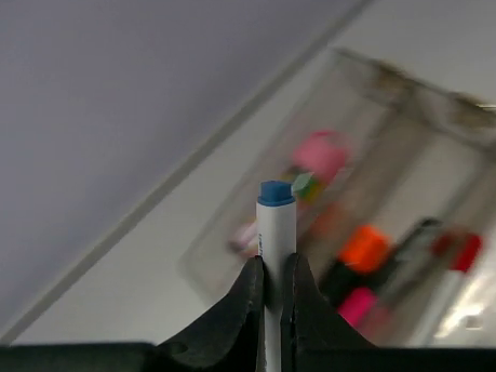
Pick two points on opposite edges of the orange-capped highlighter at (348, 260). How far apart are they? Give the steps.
True size ≈ 2.5 cm
Opposite edges: (340, 252), (363, 275)
Size in the image = √((363 − 340)² + (275 − 252)²) = 33 px
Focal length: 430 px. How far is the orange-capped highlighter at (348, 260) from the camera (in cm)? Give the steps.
Distance = focal length × true size ÷ size in the image = 430 × 2.5 ÷ 33 = 32.6 cm
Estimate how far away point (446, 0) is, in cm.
38.9
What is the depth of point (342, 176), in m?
0.353
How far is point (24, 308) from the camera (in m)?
0.570
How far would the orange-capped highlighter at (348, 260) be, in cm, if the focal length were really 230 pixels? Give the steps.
Distance = focal length × true size ÷ size in the image = 230 × 2.5 ÷ 33 = 17.4 cm
